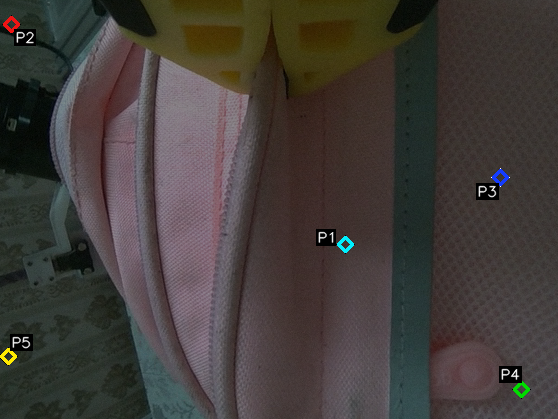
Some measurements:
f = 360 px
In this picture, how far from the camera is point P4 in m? 0.090 m
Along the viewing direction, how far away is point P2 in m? 0.648 m
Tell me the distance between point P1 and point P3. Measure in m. 0.043 m
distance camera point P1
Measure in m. 0.100 m
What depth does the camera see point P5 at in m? 0.577 m
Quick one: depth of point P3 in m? 0.092 m
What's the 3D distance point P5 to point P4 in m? 0.723 m
